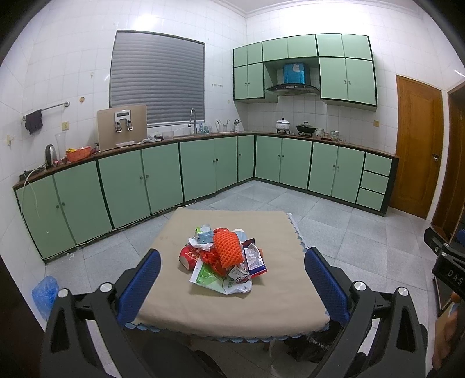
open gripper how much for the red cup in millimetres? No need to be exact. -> 53mm.
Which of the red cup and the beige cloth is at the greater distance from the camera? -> The red cup.
